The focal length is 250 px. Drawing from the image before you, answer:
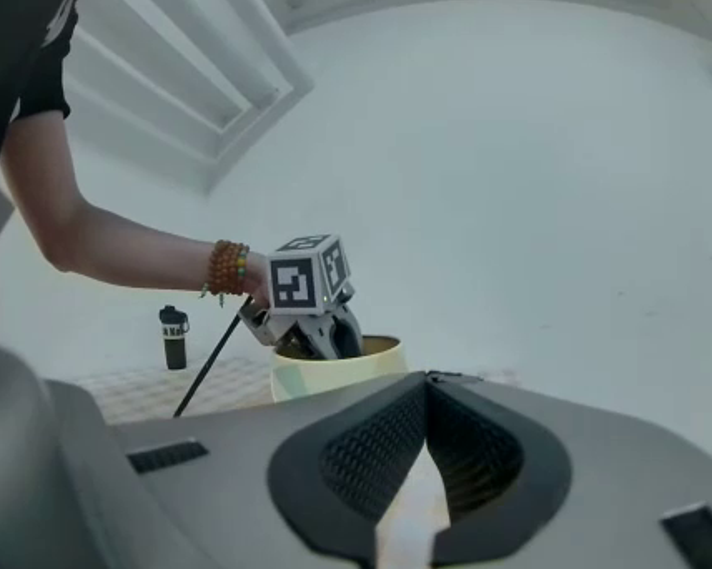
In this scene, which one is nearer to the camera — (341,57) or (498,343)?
(498,343)

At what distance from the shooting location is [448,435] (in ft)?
0.297

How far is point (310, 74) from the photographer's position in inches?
35.14

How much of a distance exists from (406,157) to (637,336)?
3.229 ft

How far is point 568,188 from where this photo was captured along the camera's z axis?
0.564 m

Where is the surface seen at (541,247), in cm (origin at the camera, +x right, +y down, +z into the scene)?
(54.1, -10.0, 60.1)

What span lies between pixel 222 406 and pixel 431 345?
0.567 meters

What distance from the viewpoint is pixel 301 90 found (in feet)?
3.106

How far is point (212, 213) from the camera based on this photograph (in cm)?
109.7

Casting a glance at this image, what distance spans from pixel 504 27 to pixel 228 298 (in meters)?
1.673

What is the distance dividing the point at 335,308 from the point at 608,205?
0.874 meters

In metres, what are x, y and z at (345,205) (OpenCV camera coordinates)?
(-0.043, -0.265, 0.838)

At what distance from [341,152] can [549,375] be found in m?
1.021

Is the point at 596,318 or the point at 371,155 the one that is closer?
the point at 596,318

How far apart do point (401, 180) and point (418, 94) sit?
1.219ft

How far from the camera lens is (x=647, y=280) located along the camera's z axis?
458mm

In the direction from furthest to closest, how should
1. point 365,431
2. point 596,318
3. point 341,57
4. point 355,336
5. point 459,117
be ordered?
point 341,57
point 459,117
point 596,318
point 355,336
point 365,431

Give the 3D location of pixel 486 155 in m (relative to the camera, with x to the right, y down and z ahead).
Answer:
(0.406, -0.416, 0.662)

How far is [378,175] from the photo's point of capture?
31.37 inches

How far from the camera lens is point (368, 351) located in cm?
42.1

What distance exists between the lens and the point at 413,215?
74.9 centimetres

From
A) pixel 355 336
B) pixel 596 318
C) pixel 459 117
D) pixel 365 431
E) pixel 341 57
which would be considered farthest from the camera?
pixel 341 57

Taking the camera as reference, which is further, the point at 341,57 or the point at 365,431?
the point at 341,57
